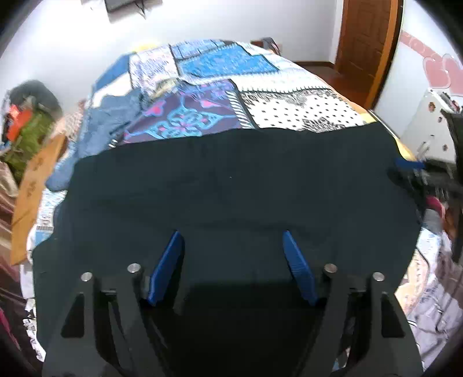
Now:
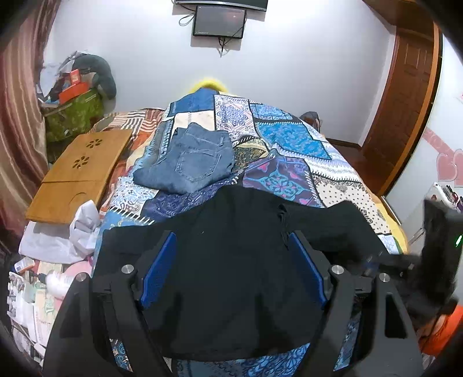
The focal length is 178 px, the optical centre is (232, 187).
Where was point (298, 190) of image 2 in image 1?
[211, 122]
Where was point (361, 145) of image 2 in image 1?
[333, 62]
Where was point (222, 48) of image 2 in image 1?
[142, 10]
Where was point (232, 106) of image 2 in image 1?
[150, 59]
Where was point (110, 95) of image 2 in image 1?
[53, 106]
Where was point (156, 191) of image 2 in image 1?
[66, 191]
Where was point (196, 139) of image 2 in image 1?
[106, 113]
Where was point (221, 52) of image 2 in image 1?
[144, 14]
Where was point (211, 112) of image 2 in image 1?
[126, 75]
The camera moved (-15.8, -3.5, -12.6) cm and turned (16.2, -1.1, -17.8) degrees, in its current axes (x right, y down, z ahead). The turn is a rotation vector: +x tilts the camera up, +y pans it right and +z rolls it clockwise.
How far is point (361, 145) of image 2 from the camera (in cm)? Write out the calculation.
Match in image 1: (333, 62)
Lens distortion: too large to triangulate
Depth ≈ 198.9 cm
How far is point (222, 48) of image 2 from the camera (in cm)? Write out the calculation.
Match in image 1: (142, 10)
Lens distortion: too large to triangulate
Depth ≈ 114.2 cm
